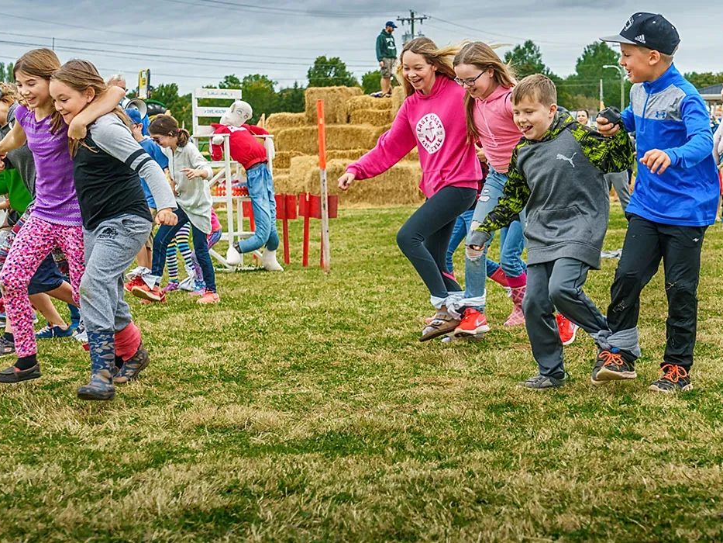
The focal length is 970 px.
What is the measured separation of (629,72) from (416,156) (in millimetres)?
21928

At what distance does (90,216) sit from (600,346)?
275cm

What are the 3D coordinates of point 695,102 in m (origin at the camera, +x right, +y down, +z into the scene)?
(1.58, -0.80, 4.64)

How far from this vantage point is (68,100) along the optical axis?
16.3 ft

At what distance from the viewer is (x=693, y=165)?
179 inches

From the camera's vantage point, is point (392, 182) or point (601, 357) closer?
point (601, 357)

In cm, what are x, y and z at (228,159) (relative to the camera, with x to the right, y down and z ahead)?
(-158, -134, 1161)

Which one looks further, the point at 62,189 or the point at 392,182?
the point at 392,182

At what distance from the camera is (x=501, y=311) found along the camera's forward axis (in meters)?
7.84

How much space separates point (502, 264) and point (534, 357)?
146 cm

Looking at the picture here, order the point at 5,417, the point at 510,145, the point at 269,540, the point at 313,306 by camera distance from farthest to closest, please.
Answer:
the point at 313,306
the point at 510,145
the point at 5,417
the point at 269,540

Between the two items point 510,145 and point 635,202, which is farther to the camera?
point 510,145

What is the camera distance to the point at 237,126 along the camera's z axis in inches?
441

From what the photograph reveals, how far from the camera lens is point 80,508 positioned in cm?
337

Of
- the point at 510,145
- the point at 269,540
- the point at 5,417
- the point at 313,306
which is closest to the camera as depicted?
the point at 269,540

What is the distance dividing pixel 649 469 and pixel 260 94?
6727 centimetres

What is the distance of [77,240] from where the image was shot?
17.5ft

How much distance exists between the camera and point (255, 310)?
326 inches

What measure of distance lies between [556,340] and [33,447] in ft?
8.67

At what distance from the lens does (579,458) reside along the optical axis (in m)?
3.84

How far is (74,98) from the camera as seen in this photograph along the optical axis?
497 centimetres

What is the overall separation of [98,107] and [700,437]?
10.8 feet

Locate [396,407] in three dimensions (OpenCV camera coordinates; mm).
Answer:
(172, 670, 4803)
